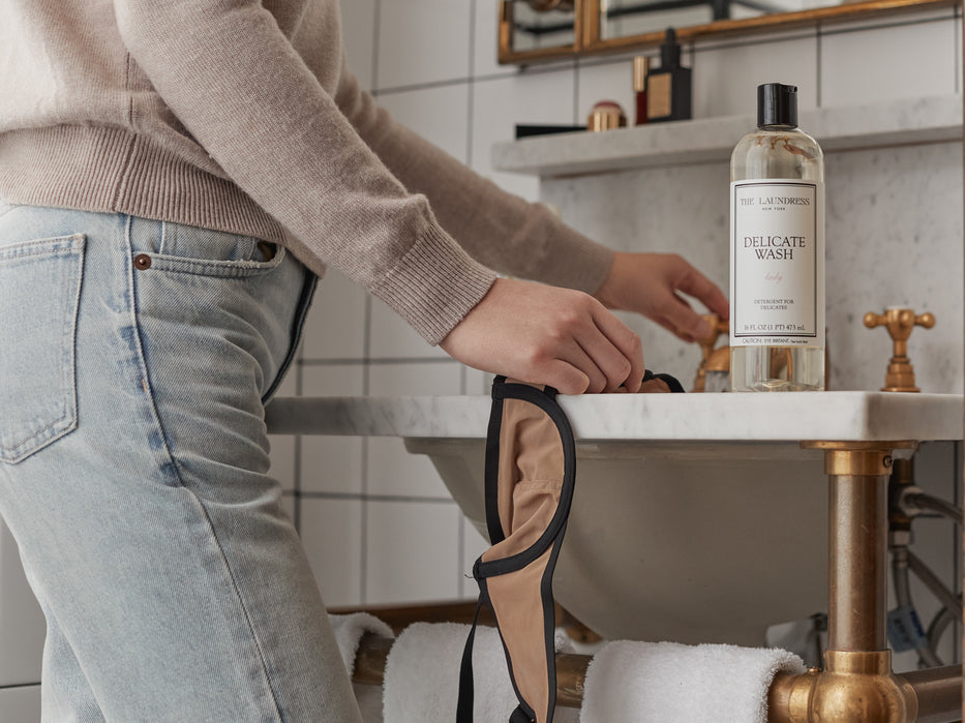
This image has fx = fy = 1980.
| the cosmetic bottle at (776, 253) size along longest axis (centimetres) | 22 |
| the cosmetic bottle at (776, 253) width across (centimetres) | 7 |
| the sweater cuff at (435, 284) aperture needed (centimetres) | 6 |
